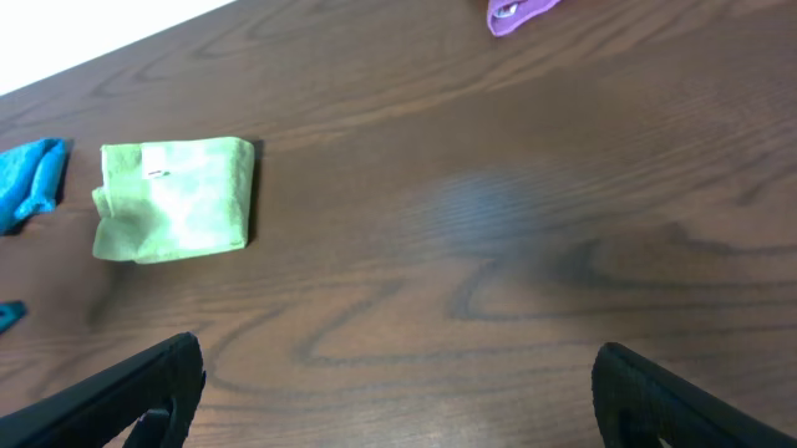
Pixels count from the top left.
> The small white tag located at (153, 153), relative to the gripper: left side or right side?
Left.
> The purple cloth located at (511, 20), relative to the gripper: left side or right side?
Right.
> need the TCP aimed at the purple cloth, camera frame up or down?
Up.
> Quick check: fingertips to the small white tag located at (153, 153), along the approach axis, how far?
13.8 in.
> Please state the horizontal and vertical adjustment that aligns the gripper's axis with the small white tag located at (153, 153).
Left by 10.3 in / down by 1.6 in.
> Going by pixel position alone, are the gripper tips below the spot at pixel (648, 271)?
Yes.
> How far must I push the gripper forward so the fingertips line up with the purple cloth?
16.1 in.
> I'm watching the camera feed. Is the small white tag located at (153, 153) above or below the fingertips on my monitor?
Above.
